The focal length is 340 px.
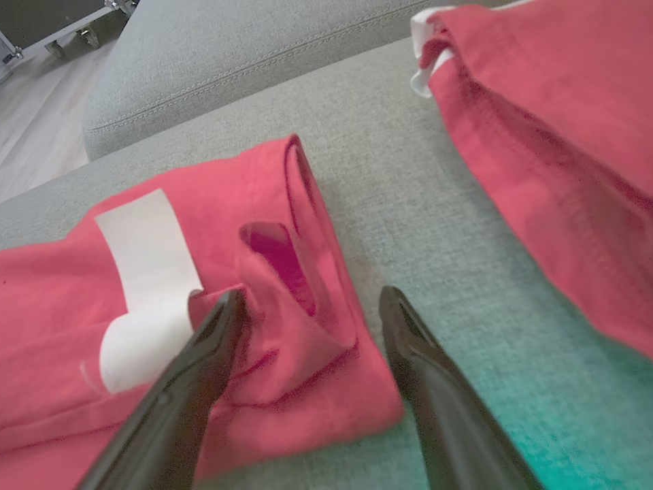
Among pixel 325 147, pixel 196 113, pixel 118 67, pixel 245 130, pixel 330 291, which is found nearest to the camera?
pixel 330 291

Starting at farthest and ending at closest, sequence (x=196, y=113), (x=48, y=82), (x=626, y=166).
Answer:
(x=48, y=82)
(x=196, y=113)
(x=626, y=166)

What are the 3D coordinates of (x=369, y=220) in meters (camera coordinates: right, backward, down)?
(0.015, -0.123, -0.009)

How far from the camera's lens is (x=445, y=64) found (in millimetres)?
117

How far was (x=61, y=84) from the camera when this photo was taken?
5.822ft

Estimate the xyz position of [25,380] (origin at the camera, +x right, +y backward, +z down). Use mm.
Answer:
(-91, -91, 41)

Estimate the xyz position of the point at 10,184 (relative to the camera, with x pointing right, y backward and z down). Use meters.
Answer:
(-1.181, -1.172, -0.230)

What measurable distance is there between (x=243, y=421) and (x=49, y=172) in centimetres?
144.4

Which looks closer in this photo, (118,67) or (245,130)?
(245,130)

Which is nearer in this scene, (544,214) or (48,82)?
(544,214)

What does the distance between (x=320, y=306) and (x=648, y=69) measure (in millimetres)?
104

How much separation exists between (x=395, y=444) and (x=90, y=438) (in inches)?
3.38

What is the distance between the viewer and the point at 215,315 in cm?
9.1

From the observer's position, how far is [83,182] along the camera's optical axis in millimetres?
214

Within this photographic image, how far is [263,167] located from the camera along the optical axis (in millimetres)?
115

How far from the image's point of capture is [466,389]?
6.9cm

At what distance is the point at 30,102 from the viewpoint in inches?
68.64

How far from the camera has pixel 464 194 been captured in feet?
0.395

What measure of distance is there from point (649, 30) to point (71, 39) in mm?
3218

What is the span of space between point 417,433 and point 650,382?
0.176ft

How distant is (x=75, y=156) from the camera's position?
1.150m

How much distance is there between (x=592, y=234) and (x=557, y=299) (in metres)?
0.019

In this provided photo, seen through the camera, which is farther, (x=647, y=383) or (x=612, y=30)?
(x=612, y=30)
